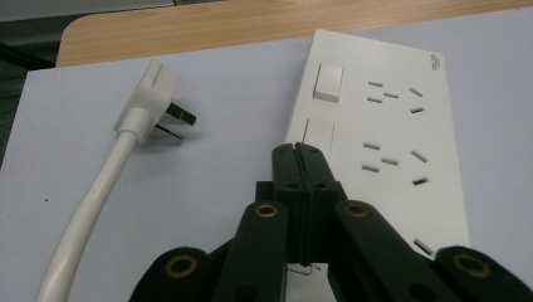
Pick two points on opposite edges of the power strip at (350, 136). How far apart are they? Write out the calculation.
Actual size ≈ 8.3 cm
Opposite edges: (291, 124), (456, 158)
Size in the image = √((456 - 291)² + (158 - 124)²) = 168 px
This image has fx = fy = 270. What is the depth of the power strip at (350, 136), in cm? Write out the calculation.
Depth = focal length · actual size / size in the image = 270 · 8.3 / 168 = 13.3 cm
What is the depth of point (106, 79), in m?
0.183
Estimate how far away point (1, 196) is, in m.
0.138
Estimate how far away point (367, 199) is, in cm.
12.0
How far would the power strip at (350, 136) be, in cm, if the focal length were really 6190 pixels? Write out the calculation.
Depth = focal length · actual size / size in the image = 6190 · 8.3 / 168 = 305.8 cm
